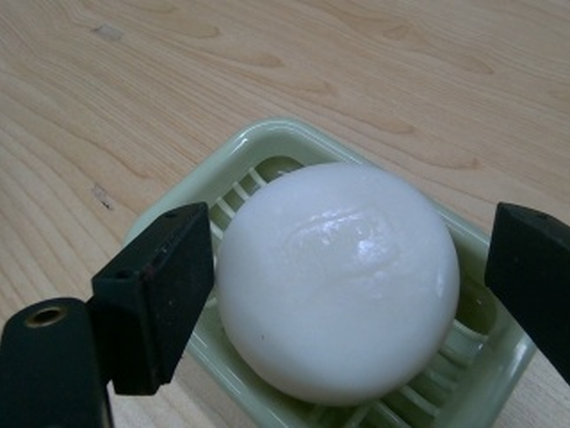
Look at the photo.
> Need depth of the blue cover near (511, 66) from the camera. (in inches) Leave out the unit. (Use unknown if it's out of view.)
unknown
